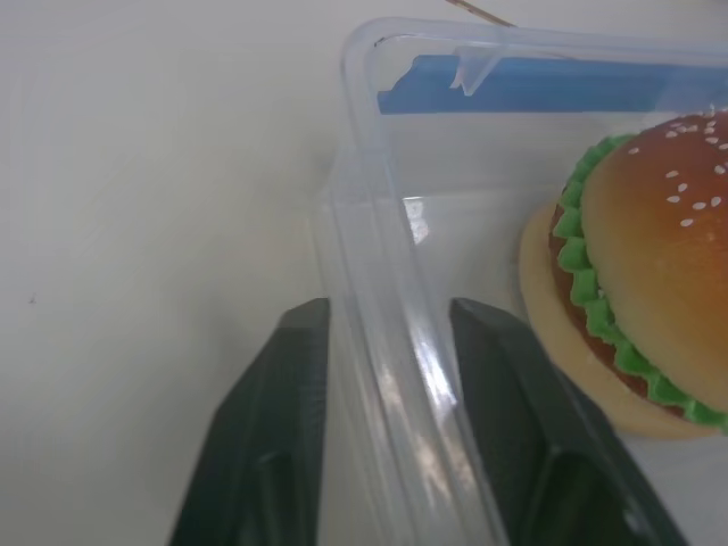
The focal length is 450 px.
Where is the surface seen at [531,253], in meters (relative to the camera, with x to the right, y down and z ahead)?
(0.060, -0.008, 0.161)

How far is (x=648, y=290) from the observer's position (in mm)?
118

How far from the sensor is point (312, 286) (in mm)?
142

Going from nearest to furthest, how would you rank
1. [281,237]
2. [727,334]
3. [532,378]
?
[532,378] < [727,334] < [281,237]

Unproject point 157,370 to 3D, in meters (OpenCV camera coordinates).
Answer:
(-0.056, 0.026, 0.122)

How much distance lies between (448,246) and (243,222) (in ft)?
0.246

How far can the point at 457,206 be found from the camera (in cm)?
17.6

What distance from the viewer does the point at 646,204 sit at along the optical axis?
0.122 metres

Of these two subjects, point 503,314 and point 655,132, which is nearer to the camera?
point 503,314

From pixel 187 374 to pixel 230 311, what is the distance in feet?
0.071

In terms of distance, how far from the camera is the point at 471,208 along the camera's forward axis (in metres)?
0.176

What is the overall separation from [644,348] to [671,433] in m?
0.037

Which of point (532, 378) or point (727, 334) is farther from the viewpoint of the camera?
point (727, 334)

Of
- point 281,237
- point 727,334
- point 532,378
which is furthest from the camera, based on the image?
point 281,237

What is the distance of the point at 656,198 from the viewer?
121 mm

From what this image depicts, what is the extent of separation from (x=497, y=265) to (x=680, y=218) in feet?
0.214

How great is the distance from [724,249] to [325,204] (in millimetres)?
111

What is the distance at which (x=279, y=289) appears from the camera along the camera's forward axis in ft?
0.457

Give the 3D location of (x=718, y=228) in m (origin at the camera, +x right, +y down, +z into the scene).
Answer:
(0.087, -0.012, 0.109)

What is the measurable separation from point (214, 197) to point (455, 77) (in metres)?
0.086

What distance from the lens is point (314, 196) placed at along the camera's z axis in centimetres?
15.3

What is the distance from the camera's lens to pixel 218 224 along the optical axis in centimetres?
14.2

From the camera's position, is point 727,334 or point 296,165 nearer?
point 727,334
